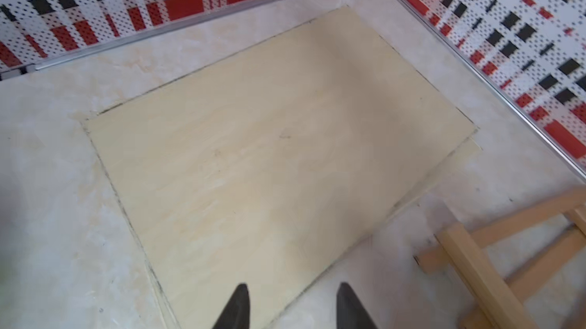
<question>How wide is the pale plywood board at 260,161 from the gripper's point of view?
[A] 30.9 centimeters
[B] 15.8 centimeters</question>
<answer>A</answer>
